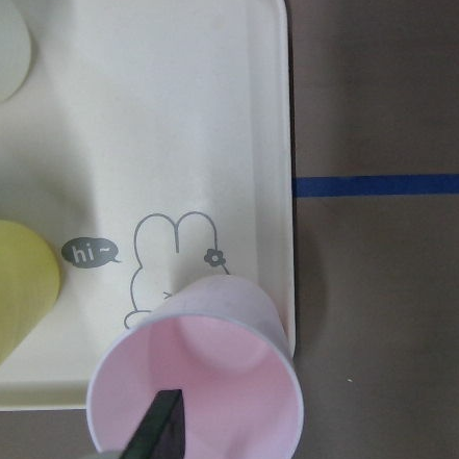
How far to the left or right of where the gripper is pointing is the cream tray at (224,110)? Measure in cm. From here, 4.9 centimeters to the left.
Is the yellow cup at (3,286) left or right of the gripper, and by how much? Measure in cm. Looks like 12.8 centimeters to the left.
quick one: wrist camera frame, up or down for the fingers to point at the yellow cup at (3,286) Up, toward the yellow cup at (3,286).
What forward distance along the gripper's pointing direction separates the fingertips from the yellow cup at (3,286)? Measure in cm. About 3.2 centimeters, forward only.
